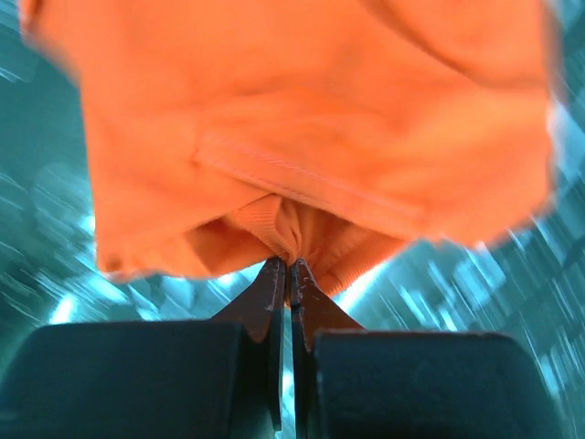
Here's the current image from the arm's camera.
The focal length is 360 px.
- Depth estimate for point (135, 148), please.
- Approx. 146 mm.
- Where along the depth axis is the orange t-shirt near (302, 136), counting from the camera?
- Approx. 147 mm.
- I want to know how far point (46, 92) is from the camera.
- Approx. 151 mm.
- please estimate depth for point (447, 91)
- Approx. 149 mm.
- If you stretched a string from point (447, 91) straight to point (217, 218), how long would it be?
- Approx. 109 mm.
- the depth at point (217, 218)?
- Approx. 145 mm.
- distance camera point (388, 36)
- Approx. 147 mm.
